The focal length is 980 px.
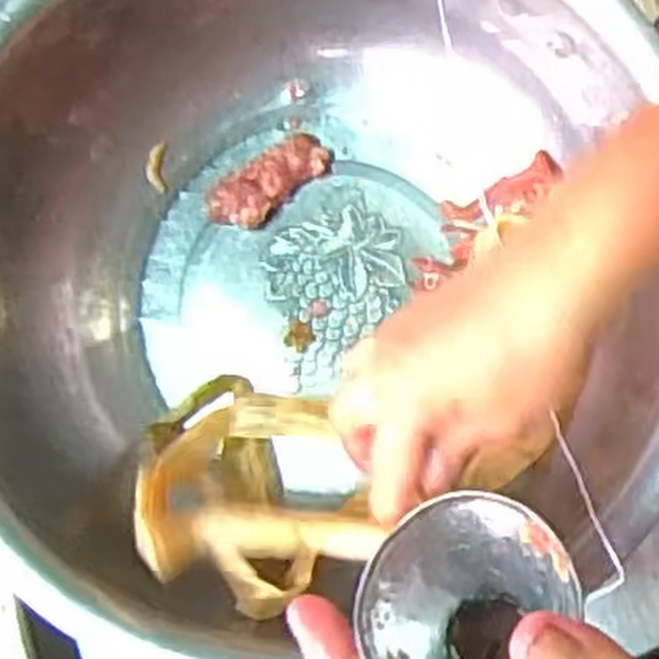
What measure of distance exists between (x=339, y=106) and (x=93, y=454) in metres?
0.24

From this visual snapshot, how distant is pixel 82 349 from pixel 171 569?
0.578 ft

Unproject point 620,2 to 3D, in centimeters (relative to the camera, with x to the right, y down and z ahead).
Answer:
(13.8, -15.6, 45.3)

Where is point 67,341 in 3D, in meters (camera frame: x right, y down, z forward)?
(-0.141, 0.006, 0.548)

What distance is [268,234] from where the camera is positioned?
0.58 m

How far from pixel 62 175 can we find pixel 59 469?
15.7cm

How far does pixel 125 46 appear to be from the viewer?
20.81 inches

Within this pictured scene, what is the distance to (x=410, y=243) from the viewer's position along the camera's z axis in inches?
22.37

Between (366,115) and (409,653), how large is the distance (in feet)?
1.29

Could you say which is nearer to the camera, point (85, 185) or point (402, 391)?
point (402, 391)

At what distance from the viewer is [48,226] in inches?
21.49

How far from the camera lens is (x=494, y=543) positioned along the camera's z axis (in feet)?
0.83

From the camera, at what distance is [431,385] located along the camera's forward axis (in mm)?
366

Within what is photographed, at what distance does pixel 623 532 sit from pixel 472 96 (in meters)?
0.26

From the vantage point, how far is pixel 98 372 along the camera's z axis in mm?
553

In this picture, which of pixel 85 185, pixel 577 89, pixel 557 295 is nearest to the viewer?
pixel 557 295

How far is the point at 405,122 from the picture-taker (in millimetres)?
570

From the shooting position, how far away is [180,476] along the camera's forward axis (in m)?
0.48

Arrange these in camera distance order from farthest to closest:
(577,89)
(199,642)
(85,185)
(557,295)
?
(85,185) > (577,89) > (199,642) > (557,295)

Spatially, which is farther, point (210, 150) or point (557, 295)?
point (210, 150)

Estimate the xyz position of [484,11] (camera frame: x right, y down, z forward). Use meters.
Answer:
(0.082, -0.167, 0.507)

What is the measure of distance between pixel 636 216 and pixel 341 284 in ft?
0.83

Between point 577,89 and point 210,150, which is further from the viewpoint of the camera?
point 210,150
